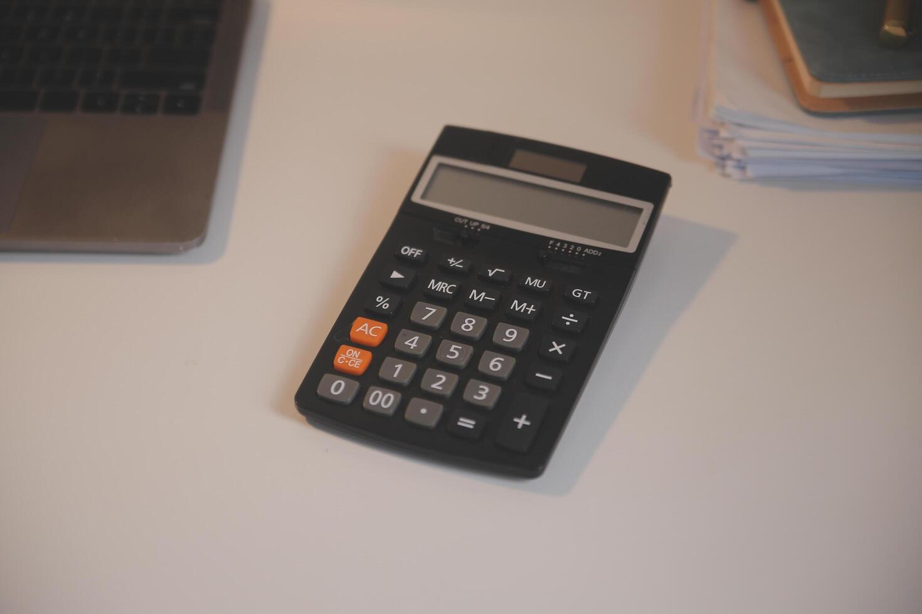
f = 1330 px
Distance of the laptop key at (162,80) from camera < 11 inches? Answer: no
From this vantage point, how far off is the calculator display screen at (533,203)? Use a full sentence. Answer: From the look of it, the calculator display screen at (533,203) is 23.4 inches from the camera.
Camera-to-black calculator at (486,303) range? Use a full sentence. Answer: Relative to the camera, the black calculator at (486,303) sits at a depth of 21.8 inches.
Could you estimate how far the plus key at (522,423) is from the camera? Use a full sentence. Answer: The estimated depth of the plus key at (522,423) from the camera is 20.5 inches.
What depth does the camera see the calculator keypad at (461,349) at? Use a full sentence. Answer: The calculator keypad at (461,349) appears at a camera distance of 21.2 inches.
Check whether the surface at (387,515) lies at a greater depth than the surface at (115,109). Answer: no
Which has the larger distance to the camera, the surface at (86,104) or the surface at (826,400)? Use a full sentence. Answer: Out of the surface at (86,104) and the surface at (826,400), the one further from the camera is the surface at (86,104).
